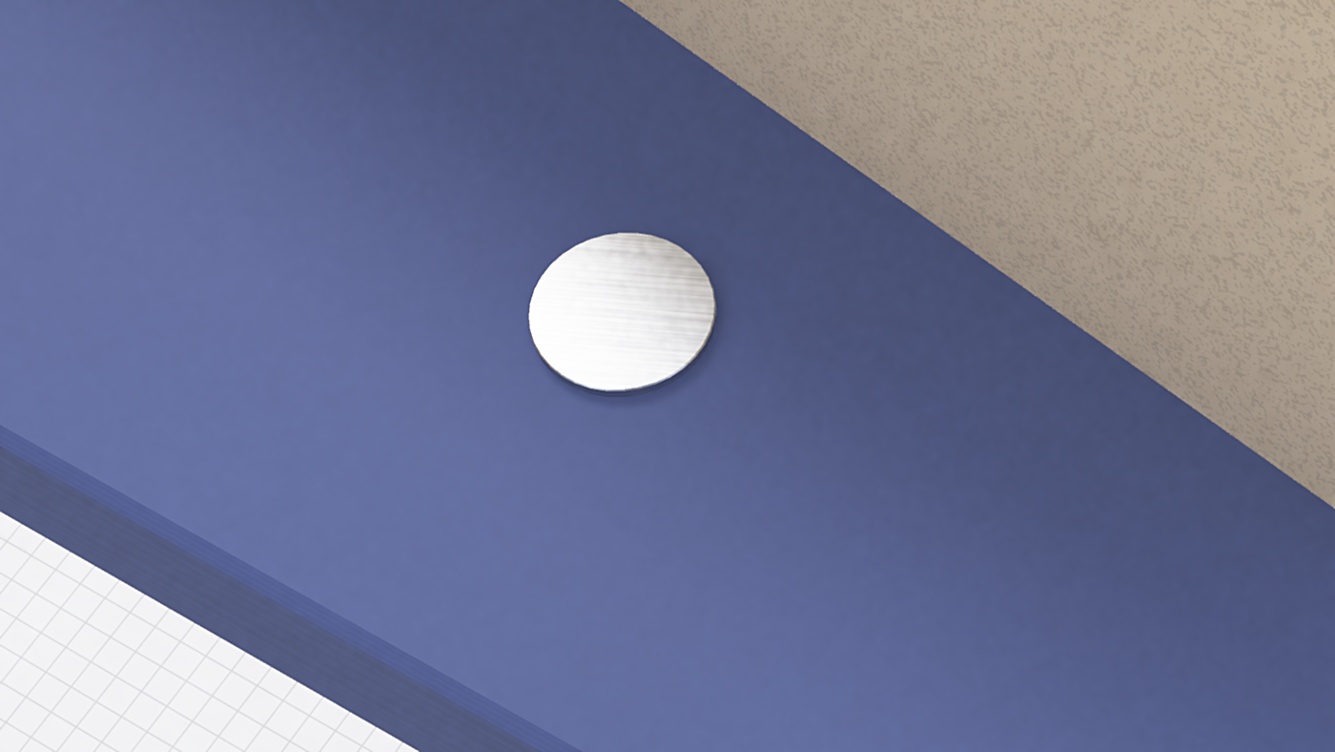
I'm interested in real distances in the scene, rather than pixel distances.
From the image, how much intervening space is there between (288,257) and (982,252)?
9.7 cm

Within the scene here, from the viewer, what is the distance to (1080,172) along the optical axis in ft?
1.485

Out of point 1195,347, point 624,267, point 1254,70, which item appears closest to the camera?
point 1254,70

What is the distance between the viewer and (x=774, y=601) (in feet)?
1.528

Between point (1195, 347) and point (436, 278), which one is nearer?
point (1195, 347)

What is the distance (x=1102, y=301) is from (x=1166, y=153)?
0.044m

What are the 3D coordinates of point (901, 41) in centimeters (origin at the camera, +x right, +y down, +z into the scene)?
(3.0, -4.3, 46.4)

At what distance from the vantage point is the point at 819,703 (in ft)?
1.500

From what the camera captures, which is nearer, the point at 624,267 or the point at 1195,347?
the point at 1195,347

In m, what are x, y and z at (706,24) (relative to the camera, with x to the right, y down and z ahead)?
(0.005, -0.050, 0.504)

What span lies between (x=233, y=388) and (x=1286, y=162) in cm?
15.5

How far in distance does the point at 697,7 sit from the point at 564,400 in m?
0.061

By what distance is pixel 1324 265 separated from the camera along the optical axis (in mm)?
424

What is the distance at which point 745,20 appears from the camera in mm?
494

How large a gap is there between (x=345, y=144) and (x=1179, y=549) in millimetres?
134

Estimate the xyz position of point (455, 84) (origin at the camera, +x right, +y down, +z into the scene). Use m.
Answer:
(-0.031, -0.042, 0.515)

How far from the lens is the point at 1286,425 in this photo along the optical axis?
459 millimetres

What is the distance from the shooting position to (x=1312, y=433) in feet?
1.495

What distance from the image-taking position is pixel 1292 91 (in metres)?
0.402

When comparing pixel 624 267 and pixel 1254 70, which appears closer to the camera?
pixel 1254 70

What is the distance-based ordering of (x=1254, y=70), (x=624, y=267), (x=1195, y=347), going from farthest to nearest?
(x=624, y=267) > (x=1195, y=347) > (x=1254, y=70)

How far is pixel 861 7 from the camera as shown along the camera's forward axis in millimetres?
466

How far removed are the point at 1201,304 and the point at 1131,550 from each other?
34 mm
